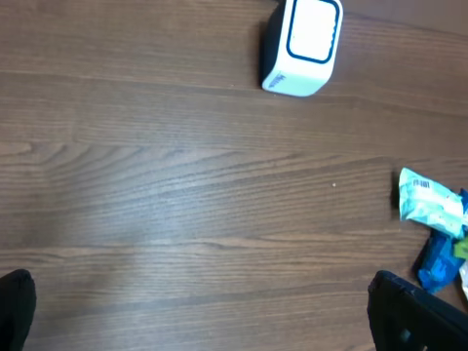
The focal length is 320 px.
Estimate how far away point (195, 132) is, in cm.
43.8
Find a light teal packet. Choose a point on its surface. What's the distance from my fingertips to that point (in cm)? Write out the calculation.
Where the fingertips would meet: at (194, 288), depth ~ 9.5 cm
Light teal packet: at (431, 205), depth ~ 49.2 cm
Ahead = object depth - fingertip depth = 49.2 - 9.5 = 39.7 cm
Right of the fingertips ~ 36.7 cm
Down from the fingertips ~ 1.1 cm
Straight-line distance = sqrt(ahead**2 + right**2 + down**2) = sqrt(39.7**2 + 36.7**2 + 1.1**2) = 54.1 cm
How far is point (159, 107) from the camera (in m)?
0.43
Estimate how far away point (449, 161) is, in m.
0.57
